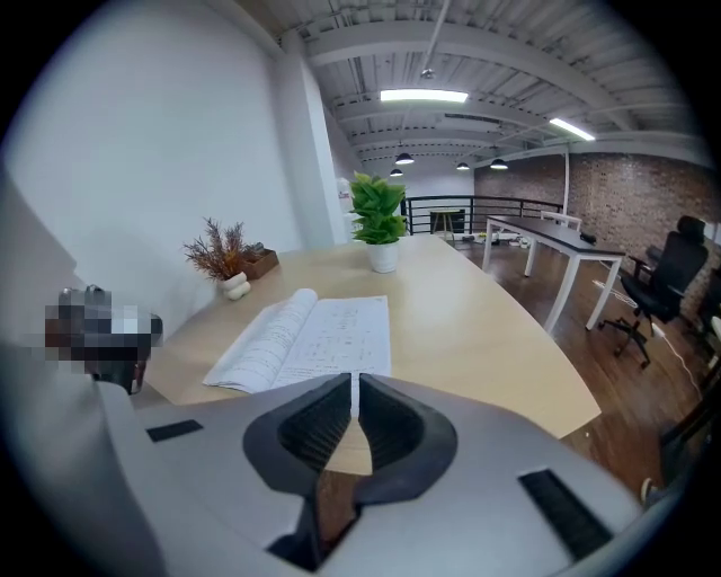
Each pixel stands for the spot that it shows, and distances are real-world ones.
spatial distance the point at [210, 383] to the point at [276, 373]: 6.1 in
the point at [408, 407] vs the point at [276, 373] closest: The point at [408, 407]
the point at [274, 361] depth (from camera): 9.2 in
nearer item, the point at [239, 269] vs the point at [210, 383]: The point at [210, 383]
the point at [299, 240] distance to camera: 54.8 in
the point at [321, 213] camera range: 55.3 in
